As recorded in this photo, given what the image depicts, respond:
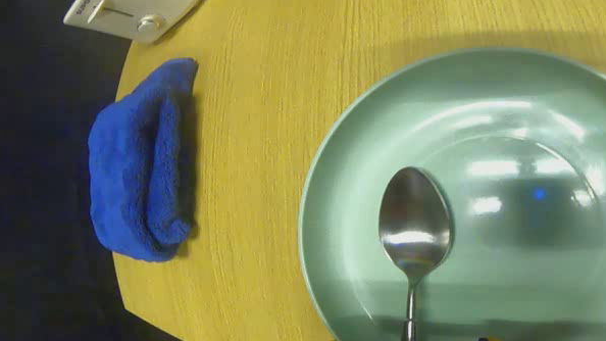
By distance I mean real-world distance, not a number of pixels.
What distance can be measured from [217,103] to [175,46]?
0.513 feet

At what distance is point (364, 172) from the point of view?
18.7 cm

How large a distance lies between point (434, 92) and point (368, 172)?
62mm

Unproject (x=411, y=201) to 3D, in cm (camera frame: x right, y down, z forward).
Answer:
(5.6, 1.8, 16.7)

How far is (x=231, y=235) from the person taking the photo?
27.3 centimetres

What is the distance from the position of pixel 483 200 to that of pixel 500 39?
110 millimetres

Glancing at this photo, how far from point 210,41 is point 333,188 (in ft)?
0.801

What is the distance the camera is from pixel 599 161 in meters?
0.112

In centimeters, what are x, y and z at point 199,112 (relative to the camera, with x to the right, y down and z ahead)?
(-10.4, -6.5, 31.3)

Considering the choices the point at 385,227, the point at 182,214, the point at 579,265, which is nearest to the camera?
the point at 579,265

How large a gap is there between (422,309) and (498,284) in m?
0.047

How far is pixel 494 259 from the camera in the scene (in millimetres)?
144

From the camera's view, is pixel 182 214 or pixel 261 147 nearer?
pixel 261 147

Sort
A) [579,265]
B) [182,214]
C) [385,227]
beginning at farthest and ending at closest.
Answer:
[182,214] > [385,227] > [579,265]

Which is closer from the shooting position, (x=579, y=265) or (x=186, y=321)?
(x=579, y=265)

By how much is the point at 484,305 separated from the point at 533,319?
0.029 meters

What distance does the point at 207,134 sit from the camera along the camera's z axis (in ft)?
0.985

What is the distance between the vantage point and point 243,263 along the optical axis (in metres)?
0.265

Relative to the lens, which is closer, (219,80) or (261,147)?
(261,147)

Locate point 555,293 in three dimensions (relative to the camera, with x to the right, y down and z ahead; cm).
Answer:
(12.1, 6.9, 11.9)

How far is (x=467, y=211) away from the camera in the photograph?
155mm

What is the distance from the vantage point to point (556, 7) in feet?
0.447

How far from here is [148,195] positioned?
282 millimetres
